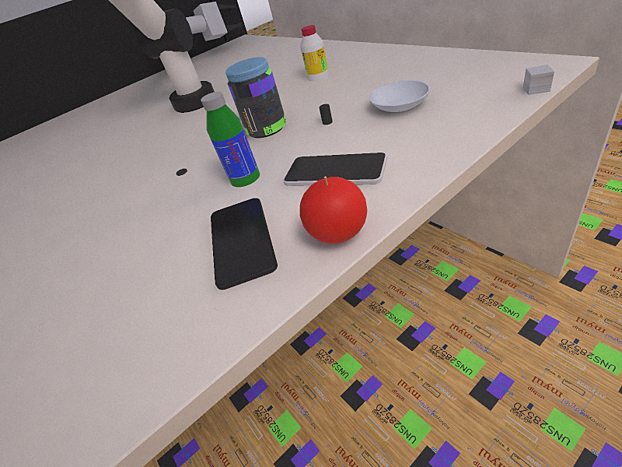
> Guess how far the block seen at 538,79 is from the lens. Reply in plain English.
From the viewpoint of this photo, the block seen at 538,79 is 54.2 centimeters away.
> Along the viewing direction, how far away is the jar seen at 256,97? Reply in plain English.
Along the camera's viewing axis, the jar seen at 256,97 is 60.9 centimeters out.
> What distance separates the bottle seen at 229,141 from the camera? Reply in plain English.
Judging by eye, the bottle seen at 229,141 is 50.3 centimeters from the camera.
